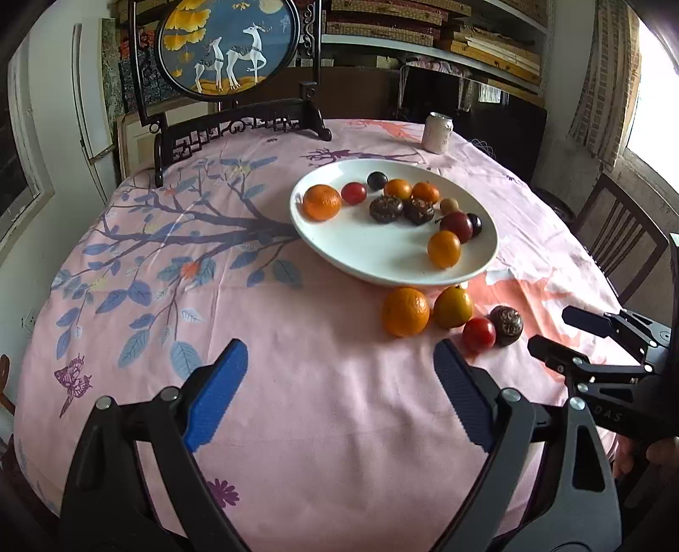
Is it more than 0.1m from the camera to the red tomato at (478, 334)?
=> Yes
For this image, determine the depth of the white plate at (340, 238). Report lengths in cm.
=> ~28.9cm
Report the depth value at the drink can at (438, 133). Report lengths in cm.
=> ~49.6cm
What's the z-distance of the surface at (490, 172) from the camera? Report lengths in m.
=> ~0.470m
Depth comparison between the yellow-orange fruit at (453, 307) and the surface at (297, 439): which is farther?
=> The yellow-orange fruit at (453, 307)
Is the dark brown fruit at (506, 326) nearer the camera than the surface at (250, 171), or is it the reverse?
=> The dark brown fruit at (506, 326)
